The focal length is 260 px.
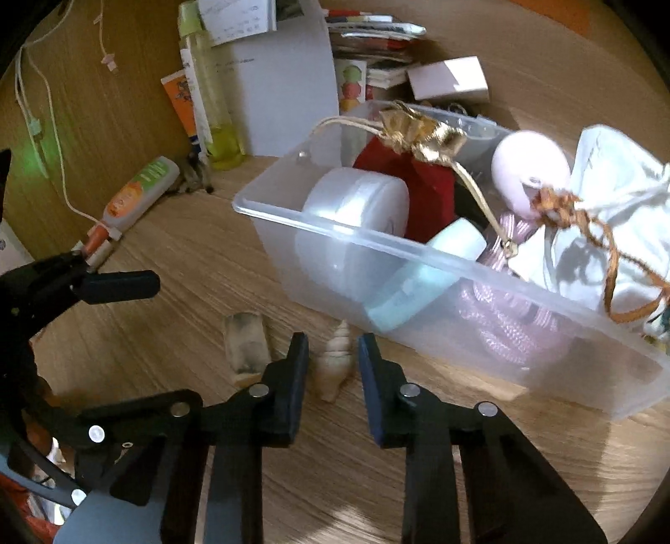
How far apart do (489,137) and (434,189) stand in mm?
94

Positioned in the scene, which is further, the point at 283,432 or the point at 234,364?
the point at 234,364

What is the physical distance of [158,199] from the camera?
0.248 m

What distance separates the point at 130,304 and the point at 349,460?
0.193m

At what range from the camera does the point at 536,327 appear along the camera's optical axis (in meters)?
0.067

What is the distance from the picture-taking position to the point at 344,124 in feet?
0.479

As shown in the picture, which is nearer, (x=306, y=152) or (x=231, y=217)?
(x=306, y=152)

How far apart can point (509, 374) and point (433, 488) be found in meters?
0.093

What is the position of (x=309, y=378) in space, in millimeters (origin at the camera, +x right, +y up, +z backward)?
(-11, -51, -125)

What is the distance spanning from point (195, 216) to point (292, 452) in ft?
0.702

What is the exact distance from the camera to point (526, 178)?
114 millimetres

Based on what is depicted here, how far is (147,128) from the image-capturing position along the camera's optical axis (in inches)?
8.80

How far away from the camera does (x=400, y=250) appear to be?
7.3 centimetres

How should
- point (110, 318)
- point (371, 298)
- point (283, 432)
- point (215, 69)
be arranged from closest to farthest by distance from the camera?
point (283, 432) < point (371, 298) < point (110, 318) < point (215, 69)

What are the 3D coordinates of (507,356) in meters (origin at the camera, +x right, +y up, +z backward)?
(0.078, -0.035, -0.092)

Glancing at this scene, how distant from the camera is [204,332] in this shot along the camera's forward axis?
14.4 cm

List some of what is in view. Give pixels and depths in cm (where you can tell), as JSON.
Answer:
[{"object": "worn wooden block", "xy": [246, 347], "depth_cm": 12.6}, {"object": "cable", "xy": [54, 126]}, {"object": "white drawstring bag", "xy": [607, 218]}, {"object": "small cream spiral shell", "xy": [333, 364], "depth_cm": 12.3}, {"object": "clear plastic bin", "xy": [418, 259]}, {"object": "tape roll", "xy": [355, 218], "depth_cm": 10.0}]

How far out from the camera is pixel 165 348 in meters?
0.138
